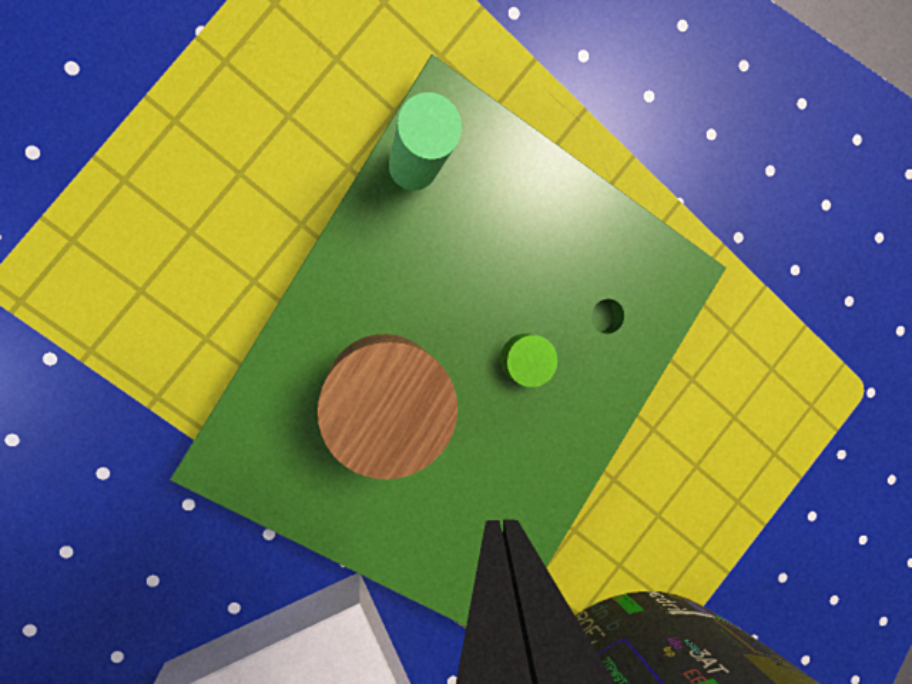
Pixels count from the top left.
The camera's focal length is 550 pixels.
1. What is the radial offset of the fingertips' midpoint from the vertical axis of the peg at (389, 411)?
Approx. 0.7 in
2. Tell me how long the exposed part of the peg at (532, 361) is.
Approx. 0.4 in
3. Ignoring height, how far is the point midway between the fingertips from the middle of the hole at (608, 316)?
Approx. 3.4 in
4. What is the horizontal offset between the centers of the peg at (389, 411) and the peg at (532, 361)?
Approx. 2.3 in
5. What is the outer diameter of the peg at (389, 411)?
Approx. 1.8 in
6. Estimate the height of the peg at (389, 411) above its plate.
Approx. 1.5 in
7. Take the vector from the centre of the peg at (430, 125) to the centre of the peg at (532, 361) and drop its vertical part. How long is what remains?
Approx. 3.5 in
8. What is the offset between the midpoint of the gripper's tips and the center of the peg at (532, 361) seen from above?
Approx. 1.8 in
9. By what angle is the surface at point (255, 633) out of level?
Approx. 90 degrees
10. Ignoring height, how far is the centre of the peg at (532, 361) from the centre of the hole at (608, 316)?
Approx. 1.6 in
